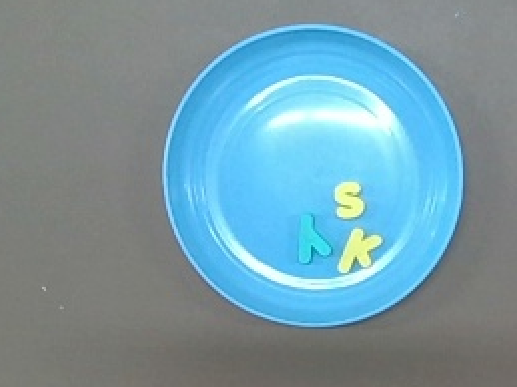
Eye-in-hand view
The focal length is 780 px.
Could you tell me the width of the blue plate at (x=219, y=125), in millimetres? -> roughly 198 mm
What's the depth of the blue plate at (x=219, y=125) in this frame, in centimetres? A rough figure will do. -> It's about 52 cm away.
